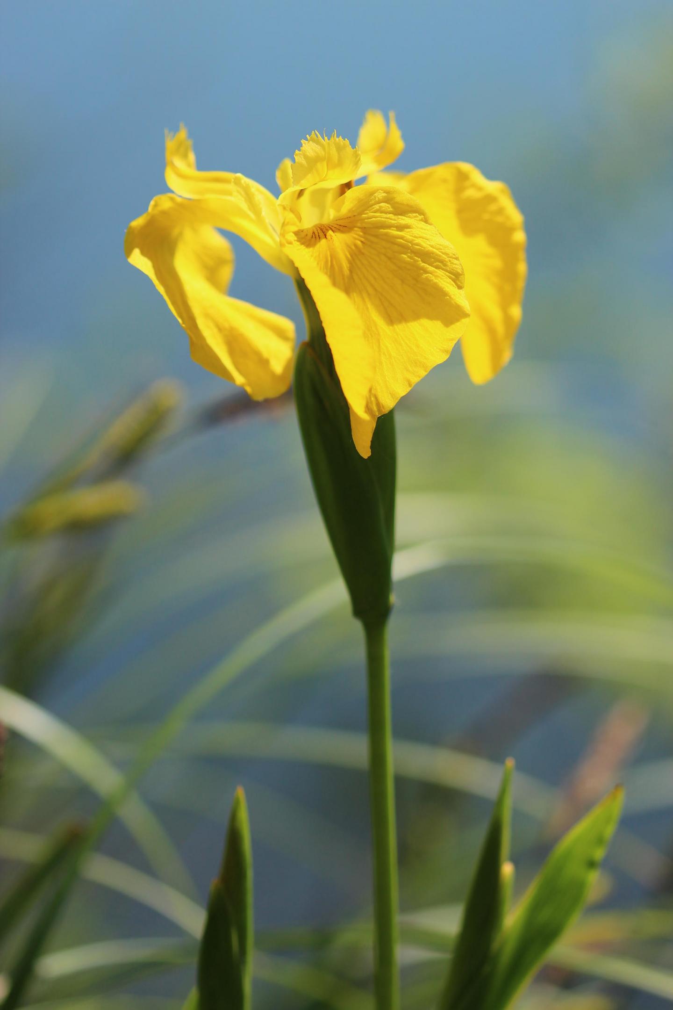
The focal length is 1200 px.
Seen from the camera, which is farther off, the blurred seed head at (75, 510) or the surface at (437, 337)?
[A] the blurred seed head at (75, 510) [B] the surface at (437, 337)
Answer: A
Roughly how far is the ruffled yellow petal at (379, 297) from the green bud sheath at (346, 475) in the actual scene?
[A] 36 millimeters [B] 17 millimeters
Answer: A
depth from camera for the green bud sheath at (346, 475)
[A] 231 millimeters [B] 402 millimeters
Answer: A
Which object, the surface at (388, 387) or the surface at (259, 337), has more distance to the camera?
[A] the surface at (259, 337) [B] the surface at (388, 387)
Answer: A
